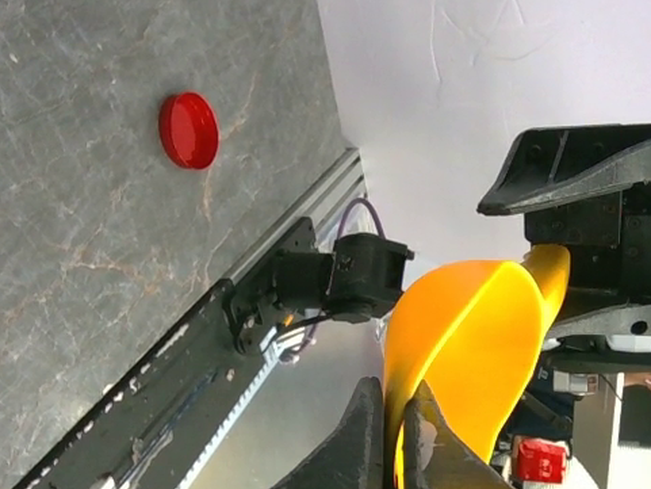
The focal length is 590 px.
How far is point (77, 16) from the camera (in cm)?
39.4
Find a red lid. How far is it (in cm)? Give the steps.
Location: (187, 123)
Opposite edges: (189, 92), (189, 167)
Size in the image = 167 - 92 = 75 px
Physical size ≈ 6.2 cm
Distance = focal length · physical size / size in the image = 590 · 6.2 / 75 = 48.8 cm
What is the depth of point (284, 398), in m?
0.693
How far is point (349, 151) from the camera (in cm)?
86.5
